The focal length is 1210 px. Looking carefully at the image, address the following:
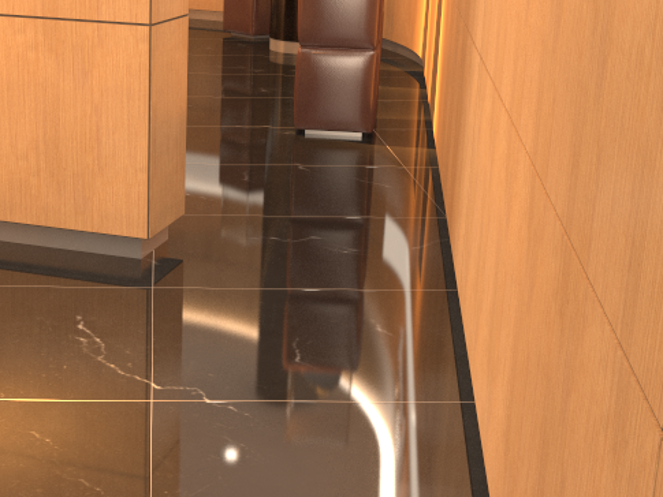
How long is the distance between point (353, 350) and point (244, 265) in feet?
3.03

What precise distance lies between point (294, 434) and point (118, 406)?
0.52 meters

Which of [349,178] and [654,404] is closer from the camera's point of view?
[654,404]

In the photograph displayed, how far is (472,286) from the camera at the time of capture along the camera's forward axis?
146 inches

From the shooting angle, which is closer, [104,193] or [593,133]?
[593,133]

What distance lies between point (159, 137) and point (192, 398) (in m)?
1.43

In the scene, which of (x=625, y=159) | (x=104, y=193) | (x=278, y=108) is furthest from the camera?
(x=278, y=108)

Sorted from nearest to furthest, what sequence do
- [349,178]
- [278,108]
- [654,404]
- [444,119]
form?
[654,404]
[444,119]
[349,178]
[278,108]

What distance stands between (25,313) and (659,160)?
122 inches

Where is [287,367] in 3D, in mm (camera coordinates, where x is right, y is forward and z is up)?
(-138, 3799, -374)

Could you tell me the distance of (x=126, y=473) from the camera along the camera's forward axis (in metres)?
3.08

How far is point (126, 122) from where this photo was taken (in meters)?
4.56

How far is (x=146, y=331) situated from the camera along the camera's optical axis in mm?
4025

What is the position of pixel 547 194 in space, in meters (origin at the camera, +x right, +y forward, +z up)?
(0.39, 2.28, 0.10)

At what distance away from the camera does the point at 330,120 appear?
7.14 metres

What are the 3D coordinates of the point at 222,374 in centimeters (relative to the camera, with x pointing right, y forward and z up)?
(-34, 372, -39)

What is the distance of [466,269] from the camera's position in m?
3.96

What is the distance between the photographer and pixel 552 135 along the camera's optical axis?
2.22 meters

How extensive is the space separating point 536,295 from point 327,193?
3.65 metres

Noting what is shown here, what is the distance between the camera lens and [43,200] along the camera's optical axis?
4.73m

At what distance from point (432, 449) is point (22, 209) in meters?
2.20

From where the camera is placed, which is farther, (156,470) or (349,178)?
(349,178)

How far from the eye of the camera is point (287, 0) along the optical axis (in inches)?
407
